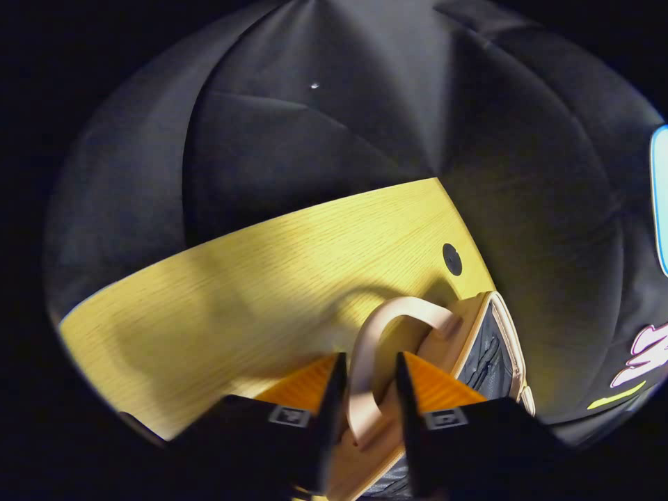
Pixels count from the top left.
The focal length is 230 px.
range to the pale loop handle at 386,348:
0.19 meters
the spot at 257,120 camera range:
0.24 meters
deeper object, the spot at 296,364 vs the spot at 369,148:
The spot at 369,148
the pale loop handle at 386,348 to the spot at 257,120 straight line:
0.34 meters
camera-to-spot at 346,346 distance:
0.17 meters
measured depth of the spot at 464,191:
0.31 meters
